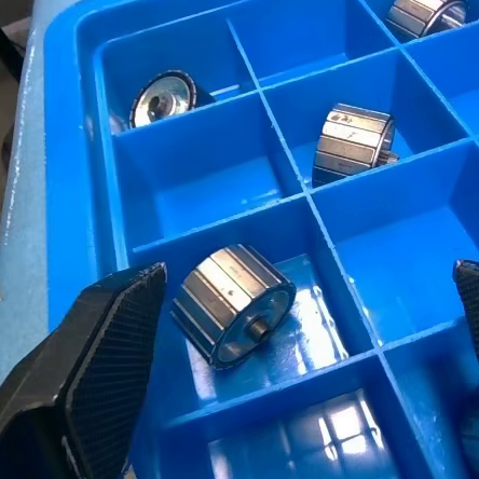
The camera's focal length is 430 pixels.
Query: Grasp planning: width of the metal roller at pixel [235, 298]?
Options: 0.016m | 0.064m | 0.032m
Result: 0.032m
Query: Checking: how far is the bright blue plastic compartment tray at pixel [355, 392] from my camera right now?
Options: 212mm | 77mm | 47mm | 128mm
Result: 128mm
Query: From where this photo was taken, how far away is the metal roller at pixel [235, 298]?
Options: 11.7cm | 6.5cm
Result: 11.7cm
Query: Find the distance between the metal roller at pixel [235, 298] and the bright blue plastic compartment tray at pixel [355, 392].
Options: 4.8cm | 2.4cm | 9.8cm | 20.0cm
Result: 4.8cm
